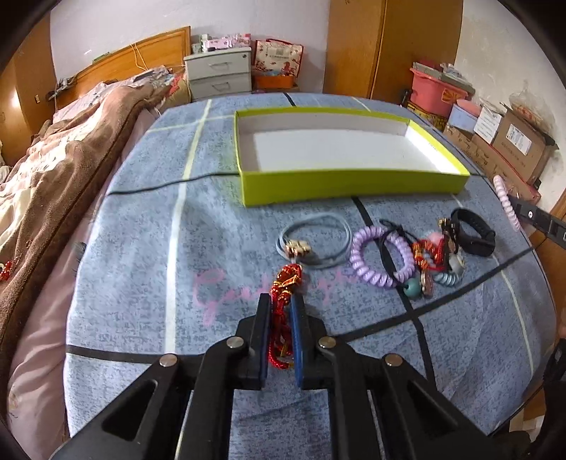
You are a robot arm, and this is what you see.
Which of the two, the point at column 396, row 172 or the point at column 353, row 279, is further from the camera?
the point at column 396, row 172
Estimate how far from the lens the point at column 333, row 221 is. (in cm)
about 16.9 cm
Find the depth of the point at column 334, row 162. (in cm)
about 21.7 cm
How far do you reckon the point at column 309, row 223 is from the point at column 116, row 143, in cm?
about 60.8 cm
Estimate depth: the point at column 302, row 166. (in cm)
about 21.0 cm
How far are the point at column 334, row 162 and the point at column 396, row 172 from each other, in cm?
about 7.2 cm
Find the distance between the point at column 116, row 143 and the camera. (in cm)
about 43.2 cm
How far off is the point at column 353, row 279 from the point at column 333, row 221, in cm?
about 5.2 cm
